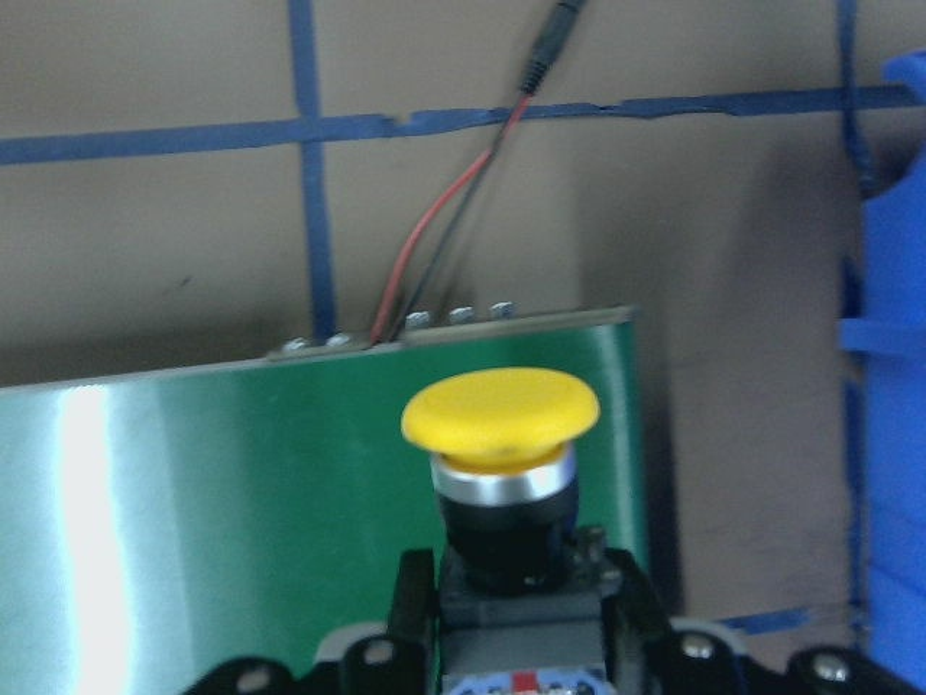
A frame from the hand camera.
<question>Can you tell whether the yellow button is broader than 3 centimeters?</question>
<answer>yes</answer>
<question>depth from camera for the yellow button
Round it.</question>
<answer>13 centimeters</answer>
